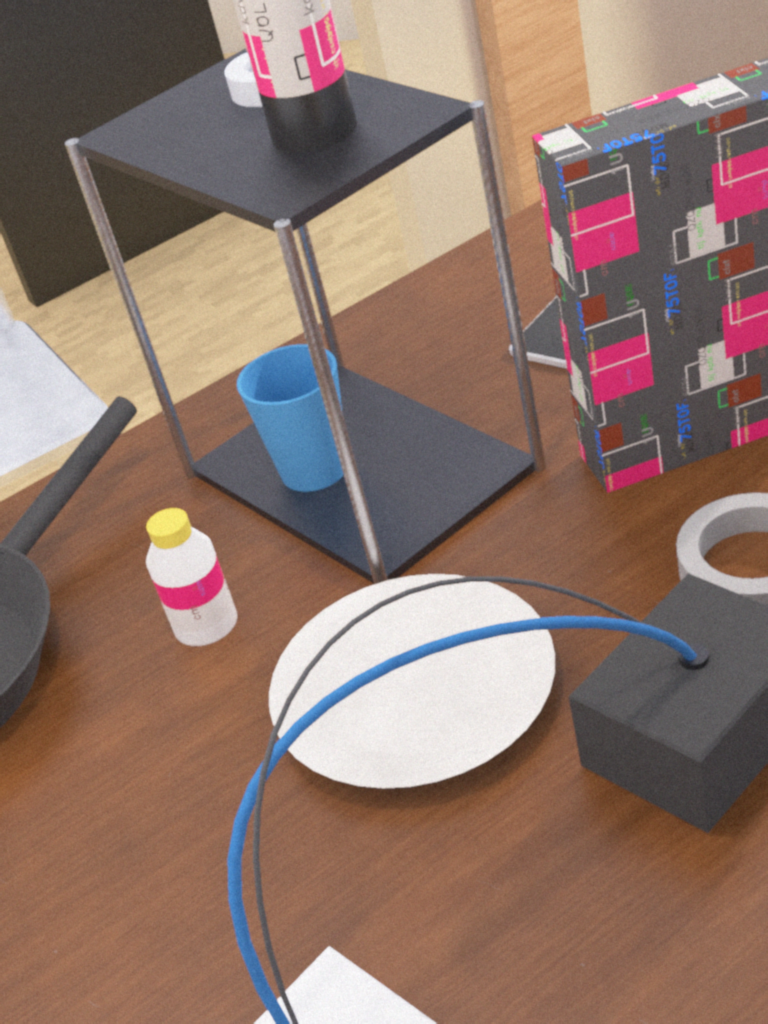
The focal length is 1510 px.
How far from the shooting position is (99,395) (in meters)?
3.201

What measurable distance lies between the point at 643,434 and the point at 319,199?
335mm

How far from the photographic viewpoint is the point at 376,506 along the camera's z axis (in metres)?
1.198

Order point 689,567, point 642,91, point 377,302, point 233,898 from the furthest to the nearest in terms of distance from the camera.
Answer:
1. point 642,91
2. point 377,302
3. point 689,567
4. point 233,898

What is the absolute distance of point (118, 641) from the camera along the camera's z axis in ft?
3.776

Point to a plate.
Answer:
(421, 698)

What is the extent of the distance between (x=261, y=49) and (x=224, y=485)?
405 mm

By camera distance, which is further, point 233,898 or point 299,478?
point 299,478

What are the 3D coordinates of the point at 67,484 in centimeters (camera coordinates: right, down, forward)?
(-25.8, -2.2, 123.1)

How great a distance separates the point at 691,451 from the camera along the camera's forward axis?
1168 millimetres

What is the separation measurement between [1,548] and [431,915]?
0.492 metres

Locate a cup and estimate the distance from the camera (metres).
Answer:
[294, 420], 1.174 metres

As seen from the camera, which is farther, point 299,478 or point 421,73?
point 421,73

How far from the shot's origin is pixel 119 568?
121.9 cm

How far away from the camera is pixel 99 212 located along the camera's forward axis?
3.719ft

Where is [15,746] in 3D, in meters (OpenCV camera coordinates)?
(-0.265, 0.169, 1.086)

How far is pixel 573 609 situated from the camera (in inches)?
42.43

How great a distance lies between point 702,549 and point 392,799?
296mm

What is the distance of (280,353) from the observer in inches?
48.12
